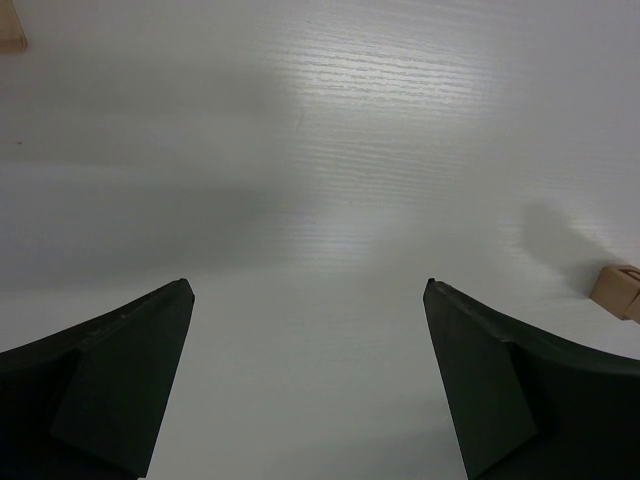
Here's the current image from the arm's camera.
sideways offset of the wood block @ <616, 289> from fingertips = Right 23 cm
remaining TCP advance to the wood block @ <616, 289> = 7 cm
